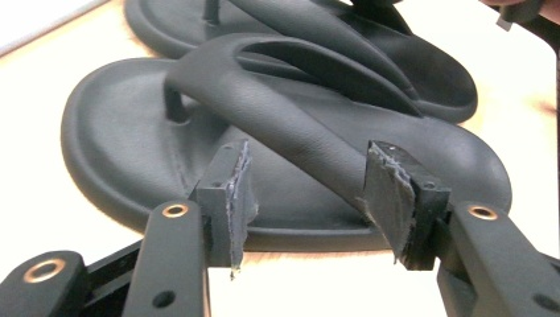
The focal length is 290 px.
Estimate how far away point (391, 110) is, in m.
0.216
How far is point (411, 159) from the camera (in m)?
0.089
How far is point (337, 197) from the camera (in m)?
0.168
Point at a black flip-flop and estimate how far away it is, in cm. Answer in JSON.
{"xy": [144, 135], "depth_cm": 15.7}
